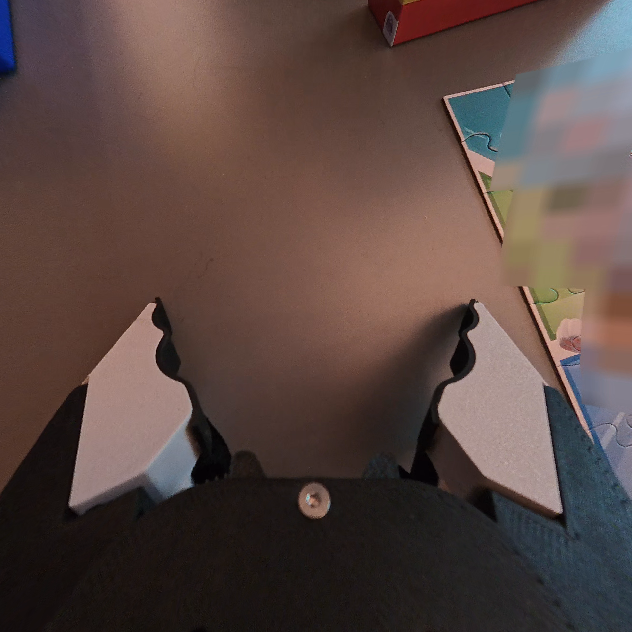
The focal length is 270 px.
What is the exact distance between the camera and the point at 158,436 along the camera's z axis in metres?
0.064

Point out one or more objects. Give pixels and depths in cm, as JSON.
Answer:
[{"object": "grey table", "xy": [273, 171], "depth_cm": 15.5}, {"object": "red box", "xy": [444, 17], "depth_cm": 16.2}, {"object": "colourful jigsaw puzzle", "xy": [479, 123], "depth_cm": 15.9}]

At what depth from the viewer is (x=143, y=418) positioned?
6.8 cm

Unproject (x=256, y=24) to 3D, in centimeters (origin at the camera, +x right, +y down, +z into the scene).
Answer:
(-3.9, -19.0, 17.3)

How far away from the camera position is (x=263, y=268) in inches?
5.69

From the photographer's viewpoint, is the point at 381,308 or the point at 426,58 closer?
the point at 381,308

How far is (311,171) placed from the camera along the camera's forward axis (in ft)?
0.507

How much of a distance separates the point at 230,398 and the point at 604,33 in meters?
0.319

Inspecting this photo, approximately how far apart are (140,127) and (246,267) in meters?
0.111

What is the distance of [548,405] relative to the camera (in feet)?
0.234

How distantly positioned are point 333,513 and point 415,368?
9.9 centimetres

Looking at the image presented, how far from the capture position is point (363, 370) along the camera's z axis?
0.134m

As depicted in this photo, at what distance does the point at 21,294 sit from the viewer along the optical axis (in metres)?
0.142

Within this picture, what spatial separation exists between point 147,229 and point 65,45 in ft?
0.473

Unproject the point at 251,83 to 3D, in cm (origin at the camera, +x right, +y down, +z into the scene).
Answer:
(-4.0, -14.5, 16.5)

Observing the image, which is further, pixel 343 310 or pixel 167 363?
pixel 343 310

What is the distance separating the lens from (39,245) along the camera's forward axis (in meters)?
0.147

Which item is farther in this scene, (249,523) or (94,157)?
(94,157)
